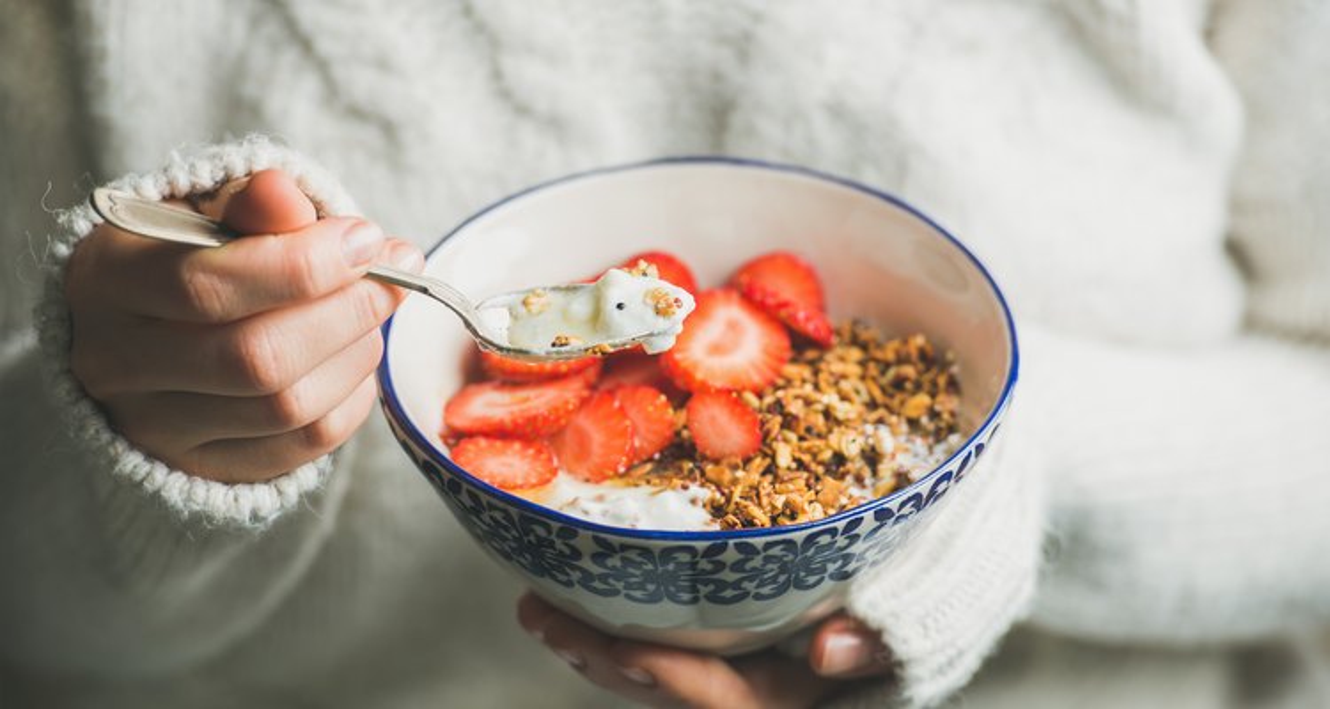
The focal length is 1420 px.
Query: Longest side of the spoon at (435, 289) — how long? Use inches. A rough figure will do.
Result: 5 in
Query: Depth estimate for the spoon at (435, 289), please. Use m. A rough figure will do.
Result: 0.34 m
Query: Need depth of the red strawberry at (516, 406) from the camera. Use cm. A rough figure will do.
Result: 40 cm
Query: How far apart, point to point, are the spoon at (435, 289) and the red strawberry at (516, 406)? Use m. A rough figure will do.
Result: 0.06 m
